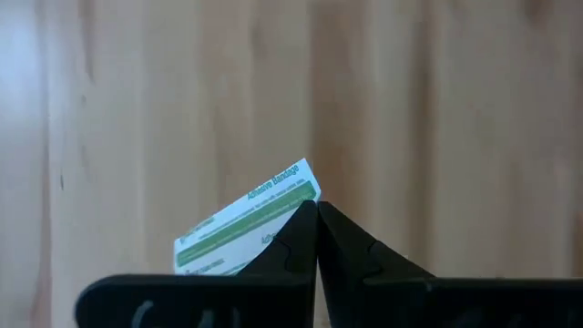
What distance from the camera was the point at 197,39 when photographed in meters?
0.23

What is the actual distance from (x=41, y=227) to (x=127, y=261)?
0.08 metres

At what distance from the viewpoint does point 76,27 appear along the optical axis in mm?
240

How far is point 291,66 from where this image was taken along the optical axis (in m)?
0.22

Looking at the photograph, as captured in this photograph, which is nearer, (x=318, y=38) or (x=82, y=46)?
(x=318, y=38)

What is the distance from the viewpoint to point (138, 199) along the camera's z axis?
9.24 inches

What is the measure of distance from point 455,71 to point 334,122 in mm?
88

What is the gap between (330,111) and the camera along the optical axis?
8.36 inches

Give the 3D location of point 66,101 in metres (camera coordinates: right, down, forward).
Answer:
(-0.190, -0.054, 0.243)

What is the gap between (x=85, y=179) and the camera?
241mm

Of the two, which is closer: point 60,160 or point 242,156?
point 242,156

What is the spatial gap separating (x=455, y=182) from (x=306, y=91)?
12.2 cm

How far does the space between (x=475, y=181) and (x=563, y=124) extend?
2.57 inches

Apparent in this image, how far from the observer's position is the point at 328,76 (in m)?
0.21

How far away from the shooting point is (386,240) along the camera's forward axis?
20.8 centimetres

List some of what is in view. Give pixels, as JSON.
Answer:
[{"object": "wrapped bandage strip", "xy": [246, 219]}]

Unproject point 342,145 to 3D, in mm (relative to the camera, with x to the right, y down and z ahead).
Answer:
(35, -15, 211)
